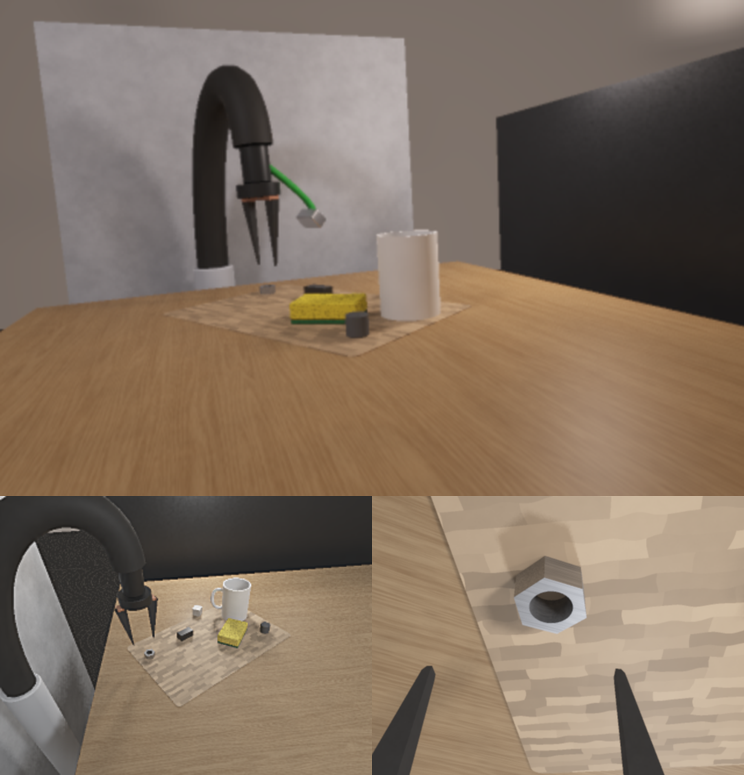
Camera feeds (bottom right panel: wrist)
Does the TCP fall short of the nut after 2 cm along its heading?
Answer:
yes
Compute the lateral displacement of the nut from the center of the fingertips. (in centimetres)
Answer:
right: 0.6 cm
